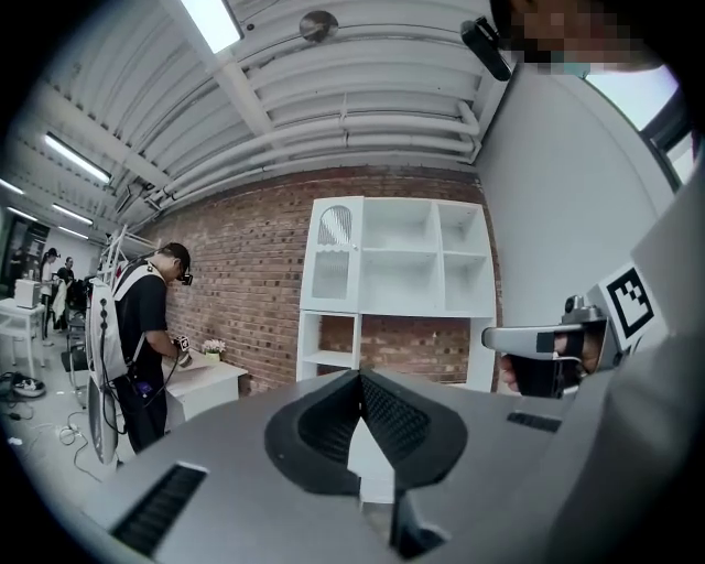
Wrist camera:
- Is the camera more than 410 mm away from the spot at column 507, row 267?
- yes
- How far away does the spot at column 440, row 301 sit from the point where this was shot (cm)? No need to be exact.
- around 72 cm
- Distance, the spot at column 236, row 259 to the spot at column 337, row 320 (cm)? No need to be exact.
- around 105 cm
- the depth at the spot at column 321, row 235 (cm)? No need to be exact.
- around 84 cm
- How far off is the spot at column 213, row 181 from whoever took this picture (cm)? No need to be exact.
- around 127 cm
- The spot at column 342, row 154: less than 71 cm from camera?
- no
